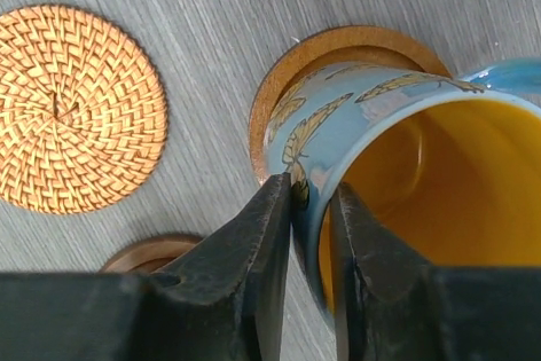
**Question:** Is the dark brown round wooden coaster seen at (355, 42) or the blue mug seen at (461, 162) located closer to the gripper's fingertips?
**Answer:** the blue mug

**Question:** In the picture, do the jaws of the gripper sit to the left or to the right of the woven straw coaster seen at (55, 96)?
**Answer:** right

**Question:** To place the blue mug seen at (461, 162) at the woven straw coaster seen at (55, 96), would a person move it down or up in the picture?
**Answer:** up

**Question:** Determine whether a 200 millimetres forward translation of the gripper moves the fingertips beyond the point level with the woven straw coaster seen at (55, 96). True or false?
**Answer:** true

